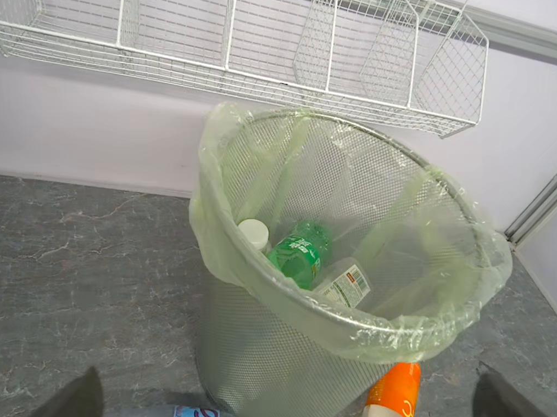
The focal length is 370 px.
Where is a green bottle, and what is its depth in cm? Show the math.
Location: (298, 256)
Endpoints: (286, 236), (321, 265)
Size in pixels = sqrt((321 - 286)^2 + (265 - 236)^2) = 45 px
True size: about 5.3 cm
Distance = focal length * true size / size in pixels = 370 * 5.3 / 45 = 43.6 cm
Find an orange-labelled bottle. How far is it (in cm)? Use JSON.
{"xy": [393, 393], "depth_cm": 45.7}
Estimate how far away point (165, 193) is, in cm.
67.5
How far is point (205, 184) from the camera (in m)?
0.290
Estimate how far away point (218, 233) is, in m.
0.280
